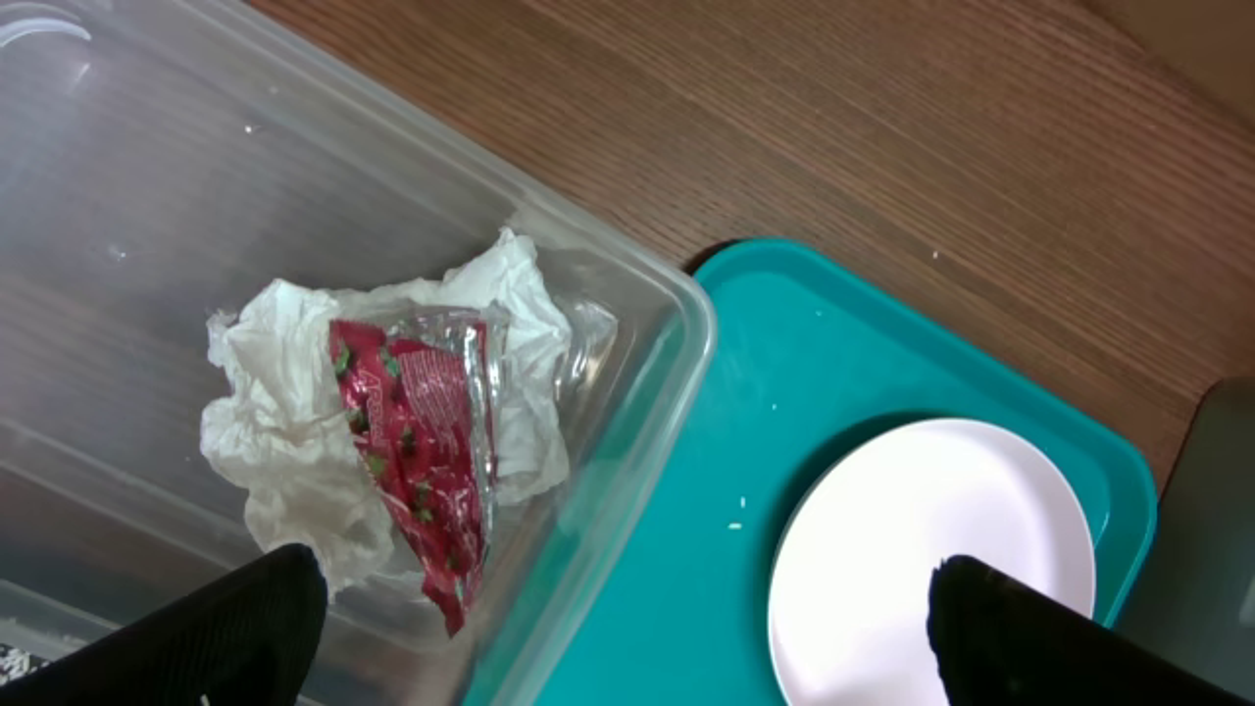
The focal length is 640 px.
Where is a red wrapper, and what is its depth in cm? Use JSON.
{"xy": [416, 373], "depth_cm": 23.7}
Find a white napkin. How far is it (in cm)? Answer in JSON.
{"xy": [277, 444], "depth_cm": 24.7}
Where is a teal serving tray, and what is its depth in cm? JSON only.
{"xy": [834, 365], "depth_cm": 32.9}
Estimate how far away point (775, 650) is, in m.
0.317
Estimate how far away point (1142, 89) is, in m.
0.362
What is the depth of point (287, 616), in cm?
8.5
